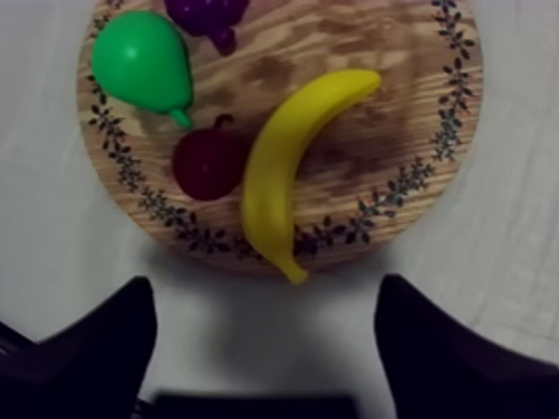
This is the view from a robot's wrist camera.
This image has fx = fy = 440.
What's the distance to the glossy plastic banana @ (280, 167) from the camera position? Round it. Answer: I'd estimate 27 cm.
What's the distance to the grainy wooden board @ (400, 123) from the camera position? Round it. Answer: I'd estimate 29 cm.
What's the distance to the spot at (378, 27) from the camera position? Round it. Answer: I'd estimate 29 cm.
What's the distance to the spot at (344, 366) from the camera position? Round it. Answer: I'd estimate 30 cm.
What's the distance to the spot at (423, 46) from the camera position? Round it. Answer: I'd estimate 29 cm.
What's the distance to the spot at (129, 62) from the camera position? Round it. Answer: I'd estimate 26 cm.
